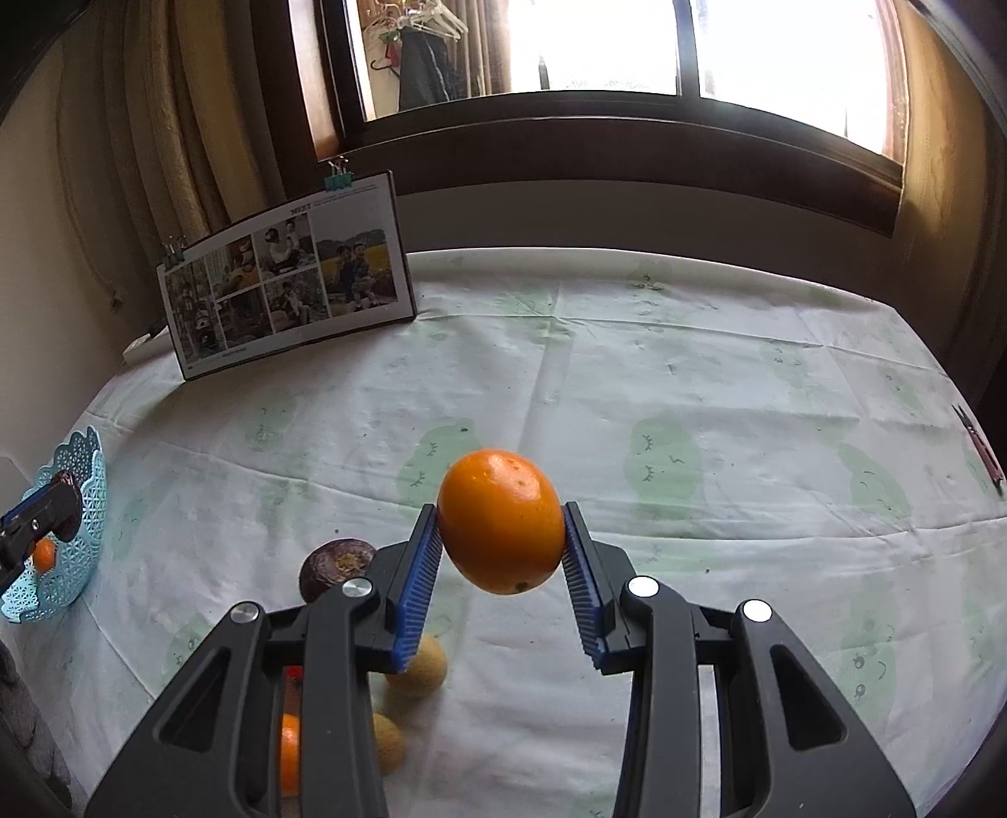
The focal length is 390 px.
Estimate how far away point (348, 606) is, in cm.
6.7
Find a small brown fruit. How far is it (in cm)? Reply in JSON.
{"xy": [425, 674], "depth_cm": 11.6}
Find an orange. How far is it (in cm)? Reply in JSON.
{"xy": [498, 506], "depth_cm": 9.8}
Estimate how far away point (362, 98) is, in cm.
60.5
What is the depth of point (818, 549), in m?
0.137
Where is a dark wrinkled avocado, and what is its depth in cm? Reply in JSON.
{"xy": [340, 560], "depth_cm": 15.0}
